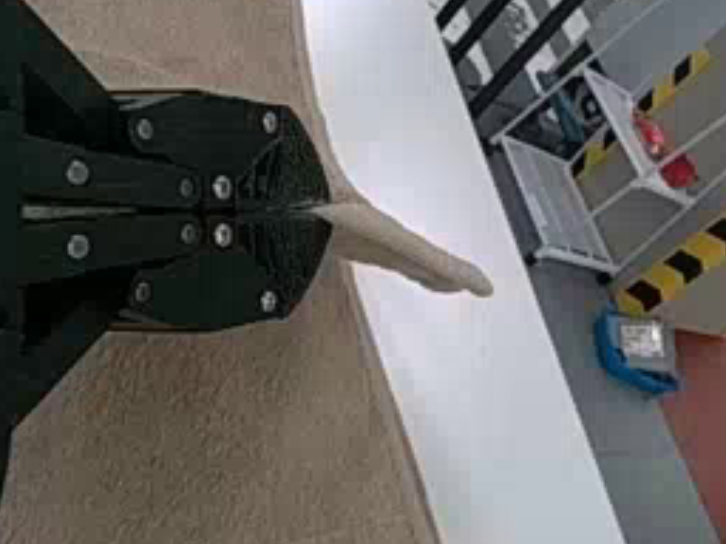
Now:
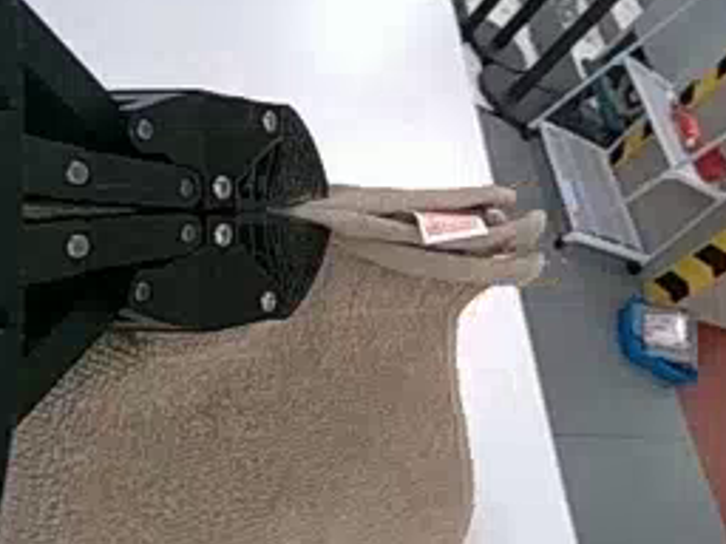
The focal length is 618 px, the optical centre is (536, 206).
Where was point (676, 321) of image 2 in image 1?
[651, 330]
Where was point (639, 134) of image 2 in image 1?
[599, 145]
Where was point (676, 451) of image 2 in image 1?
[662, 462]
